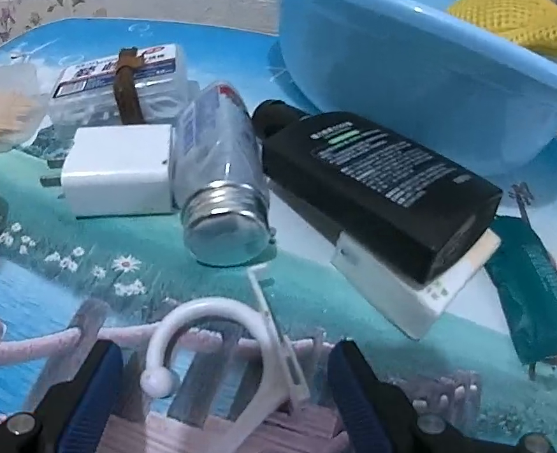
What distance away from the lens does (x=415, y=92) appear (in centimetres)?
16.4

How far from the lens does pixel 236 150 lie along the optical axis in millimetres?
145

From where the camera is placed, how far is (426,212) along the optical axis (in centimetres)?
12.3

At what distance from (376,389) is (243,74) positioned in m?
0.232

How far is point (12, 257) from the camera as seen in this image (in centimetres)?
13.8

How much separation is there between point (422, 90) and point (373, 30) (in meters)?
0.035

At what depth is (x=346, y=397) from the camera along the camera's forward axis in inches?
3.89

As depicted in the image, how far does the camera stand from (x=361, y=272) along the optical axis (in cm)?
14.6

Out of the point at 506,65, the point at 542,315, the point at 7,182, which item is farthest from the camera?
the point at 7,182

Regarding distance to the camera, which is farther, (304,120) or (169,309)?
(304,120)

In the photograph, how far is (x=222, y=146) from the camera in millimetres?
144

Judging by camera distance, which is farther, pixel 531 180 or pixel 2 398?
pixel 531 180

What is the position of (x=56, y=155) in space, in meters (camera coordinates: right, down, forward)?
(-0.118, -0.040, 0.184)

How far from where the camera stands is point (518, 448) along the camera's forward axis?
0.214ft

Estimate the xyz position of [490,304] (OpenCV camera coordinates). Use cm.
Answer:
(9.7, 3.3, 15.7)

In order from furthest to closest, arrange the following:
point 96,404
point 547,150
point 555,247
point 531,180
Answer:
point 547,150, point 531,180, point 555,247, point 96,404

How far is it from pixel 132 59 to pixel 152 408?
7.05 inches

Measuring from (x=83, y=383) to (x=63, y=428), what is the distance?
0.70 inches

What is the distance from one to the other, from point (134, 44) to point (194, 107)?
17.5 centimetres

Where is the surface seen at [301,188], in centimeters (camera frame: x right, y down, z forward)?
(0.9, -1.5, 15.4)

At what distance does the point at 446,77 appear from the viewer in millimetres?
149

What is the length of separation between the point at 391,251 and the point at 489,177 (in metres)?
0.141

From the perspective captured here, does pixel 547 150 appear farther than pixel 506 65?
Yes
